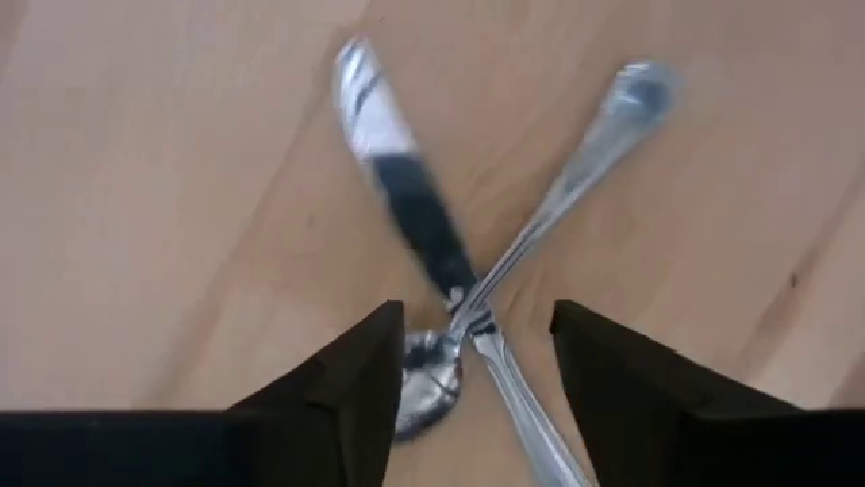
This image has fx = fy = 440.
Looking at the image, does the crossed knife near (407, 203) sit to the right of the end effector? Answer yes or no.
No.
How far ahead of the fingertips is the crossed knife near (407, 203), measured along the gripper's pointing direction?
Roughly 5.2 centimetres.
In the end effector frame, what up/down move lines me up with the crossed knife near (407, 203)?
1.8 centimetres up.
